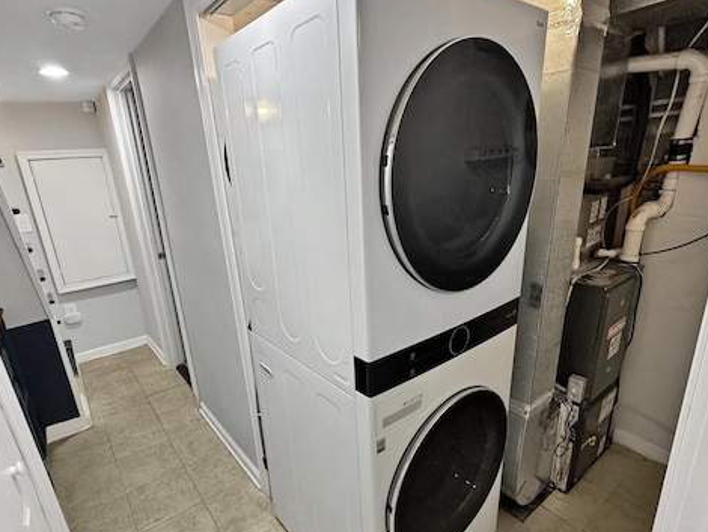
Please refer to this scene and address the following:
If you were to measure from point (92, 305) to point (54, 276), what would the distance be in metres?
0.38

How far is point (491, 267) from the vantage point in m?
1.17

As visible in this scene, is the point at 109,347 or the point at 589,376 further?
the point at 109,347

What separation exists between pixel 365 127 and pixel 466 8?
1.32 ft

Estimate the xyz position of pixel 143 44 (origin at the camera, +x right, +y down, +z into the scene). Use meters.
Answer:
(-1.01, -1.04, 1.92)

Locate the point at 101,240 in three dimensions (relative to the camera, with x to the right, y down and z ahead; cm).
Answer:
(-220, -21, 331)

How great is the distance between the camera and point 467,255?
107 centimetres

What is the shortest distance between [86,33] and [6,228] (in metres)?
0.93

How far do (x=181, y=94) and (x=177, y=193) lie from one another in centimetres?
54

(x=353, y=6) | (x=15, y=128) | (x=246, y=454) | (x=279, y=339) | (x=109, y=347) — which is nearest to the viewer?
(x=353, y=6)

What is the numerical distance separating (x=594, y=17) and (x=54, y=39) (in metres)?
2.11

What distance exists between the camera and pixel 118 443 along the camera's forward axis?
2.27 meters

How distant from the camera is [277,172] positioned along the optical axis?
1098 mm

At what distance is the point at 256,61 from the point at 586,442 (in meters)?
2.07

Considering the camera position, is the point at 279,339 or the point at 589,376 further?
the point at 589,376

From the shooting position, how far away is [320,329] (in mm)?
1075

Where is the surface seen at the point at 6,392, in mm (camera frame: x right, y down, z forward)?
(-1015, 370, 1059)

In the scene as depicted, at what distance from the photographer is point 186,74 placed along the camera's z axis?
5.25ft

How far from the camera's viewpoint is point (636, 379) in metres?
2.05

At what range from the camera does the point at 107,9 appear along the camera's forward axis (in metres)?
1.56

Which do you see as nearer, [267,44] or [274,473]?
[267,44]

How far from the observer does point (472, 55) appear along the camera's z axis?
966 millimetres

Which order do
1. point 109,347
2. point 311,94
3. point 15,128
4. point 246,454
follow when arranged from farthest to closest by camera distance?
1. point 109,347
2. point 15,128
3. point 246,454
4. point 311,94
